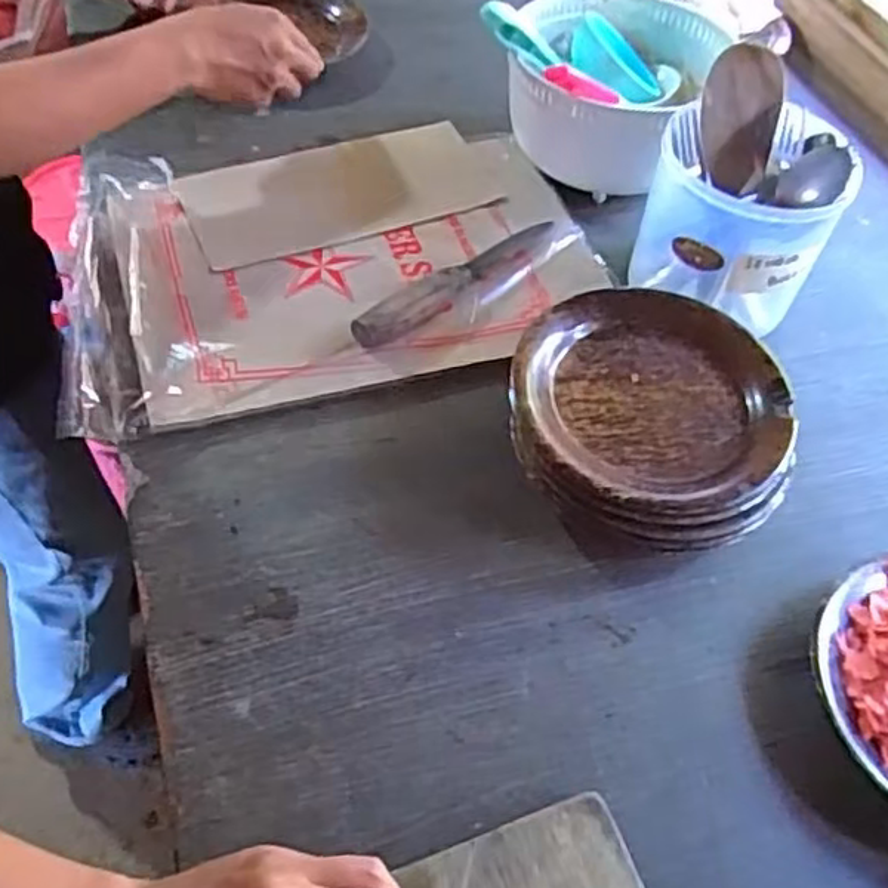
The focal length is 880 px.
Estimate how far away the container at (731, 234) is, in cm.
68.5
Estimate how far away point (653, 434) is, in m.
0.579
